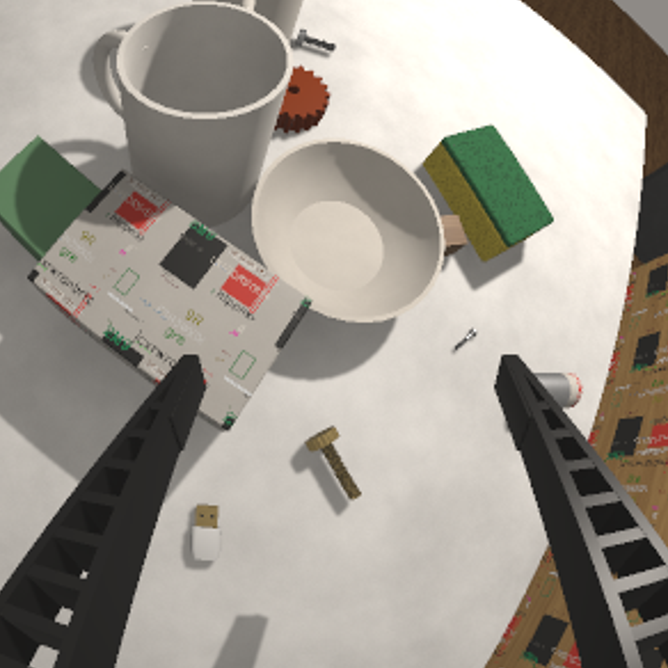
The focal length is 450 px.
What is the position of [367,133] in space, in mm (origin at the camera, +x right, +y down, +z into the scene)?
(25, -151, 317)

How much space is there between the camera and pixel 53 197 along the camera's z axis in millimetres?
195

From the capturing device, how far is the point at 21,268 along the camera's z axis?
22.3 centimetres

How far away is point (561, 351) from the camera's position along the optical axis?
32.6 cm

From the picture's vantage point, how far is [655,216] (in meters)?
1.522

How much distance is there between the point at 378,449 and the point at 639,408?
1.748 ft

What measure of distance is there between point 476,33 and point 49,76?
0.428 metres

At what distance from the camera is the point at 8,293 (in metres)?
0.218

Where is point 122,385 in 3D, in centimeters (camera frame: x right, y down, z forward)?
(-11.7, 3.0, 23.0)

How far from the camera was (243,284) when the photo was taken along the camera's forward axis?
0.652 ft

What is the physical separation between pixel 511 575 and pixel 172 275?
29.1 cm

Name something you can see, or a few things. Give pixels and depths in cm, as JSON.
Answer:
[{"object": "battery", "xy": [561, 387], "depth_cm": 28.6}, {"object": "plug", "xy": [204, 534], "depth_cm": 21.7}, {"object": "mug", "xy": [200, 78], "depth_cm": 23.1}, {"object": "cube", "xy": [451, 234], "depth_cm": 29.0}, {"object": "box", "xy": [170, 293], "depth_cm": 18.8}, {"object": "bowl", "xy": [348, 229], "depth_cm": 28.8}]

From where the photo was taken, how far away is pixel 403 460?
0.882 feet

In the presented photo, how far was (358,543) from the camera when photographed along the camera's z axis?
24.9cm
